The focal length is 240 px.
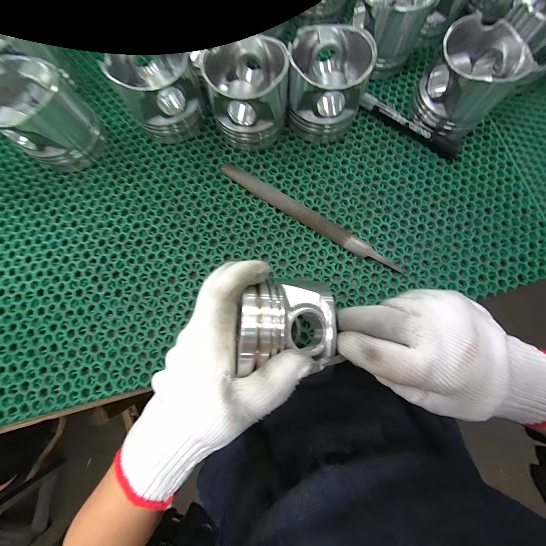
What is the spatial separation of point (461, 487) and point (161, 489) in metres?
0.204

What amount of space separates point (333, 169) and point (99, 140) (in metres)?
0.297

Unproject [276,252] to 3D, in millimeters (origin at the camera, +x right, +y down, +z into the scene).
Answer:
(4, -24, 271)

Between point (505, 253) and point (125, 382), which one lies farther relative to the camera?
point (505, 253)

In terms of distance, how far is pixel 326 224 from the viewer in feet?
0.892

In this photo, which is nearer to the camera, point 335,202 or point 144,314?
point 144,314

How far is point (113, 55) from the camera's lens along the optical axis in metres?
0.250

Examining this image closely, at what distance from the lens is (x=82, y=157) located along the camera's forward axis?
0.297 metres

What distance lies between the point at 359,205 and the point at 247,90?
0.173 meters

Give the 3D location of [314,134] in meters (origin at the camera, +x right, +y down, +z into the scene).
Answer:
(0.053, -0.177, 0.302)

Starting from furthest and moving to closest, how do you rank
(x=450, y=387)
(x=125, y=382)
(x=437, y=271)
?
(x=437, y=271) → (x=125, y=382) → (x=450, y=387)

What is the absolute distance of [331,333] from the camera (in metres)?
0.172

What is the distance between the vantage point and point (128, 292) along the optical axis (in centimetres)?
26.2

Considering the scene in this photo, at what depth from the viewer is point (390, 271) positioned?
0.263m

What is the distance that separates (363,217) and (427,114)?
0.154m

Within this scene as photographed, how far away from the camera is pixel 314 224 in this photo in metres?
0.273

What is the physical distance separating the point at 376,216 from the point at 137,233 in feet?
0.923

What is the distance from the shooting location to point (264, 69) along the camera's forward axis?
26.1cm

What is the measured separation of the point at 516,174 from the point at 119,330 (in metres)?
0.496

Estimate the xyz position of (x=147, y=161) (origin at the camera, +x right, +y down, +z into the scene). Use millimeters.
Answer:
(-157, -140, 296)

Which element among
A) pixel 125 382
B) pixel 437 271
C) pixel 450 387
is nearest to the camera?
pixel 450 387

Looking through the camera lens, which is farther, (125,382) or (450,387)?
(125,382)

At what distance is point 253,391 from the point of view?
0.146 meters
